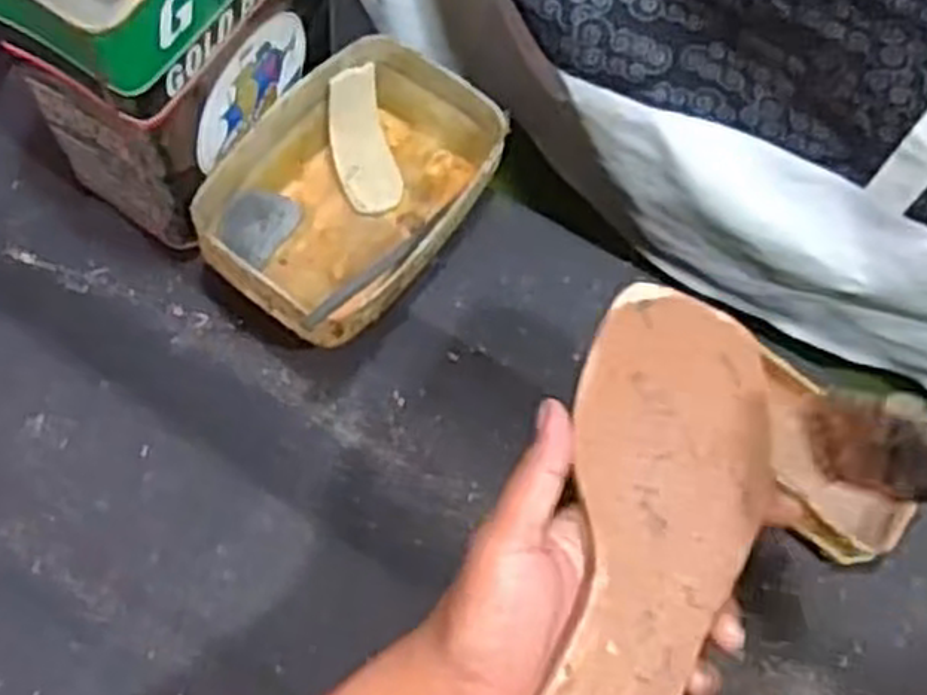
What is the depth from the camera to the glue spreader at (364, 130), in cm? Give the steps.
Edge pixels: (342, 70), (379, 215)
Real size across the line of sight ~ 9.5 cm
Apparent size = sqrt((379 - 342)**2 + (215 - 70)**2) = 150 px
Focal length ~ 1070 px
Distance from the camera = focal length * real size / apparent size = 1070 * 9.5 / 150 = 67.8 cm
